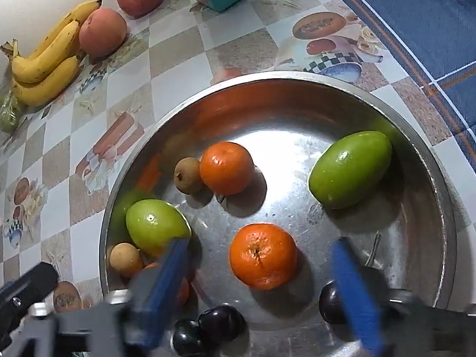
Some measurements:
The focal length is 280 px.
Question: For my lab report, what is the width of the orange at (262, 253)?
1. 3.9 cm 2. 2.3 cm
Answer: 1

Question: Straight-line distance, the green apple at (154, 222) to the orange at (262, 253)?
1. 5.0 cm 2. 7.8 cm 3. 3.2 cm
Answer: 2

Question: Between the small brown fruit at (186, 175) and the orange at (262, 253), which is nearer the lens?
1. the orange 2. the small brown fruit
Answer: 1

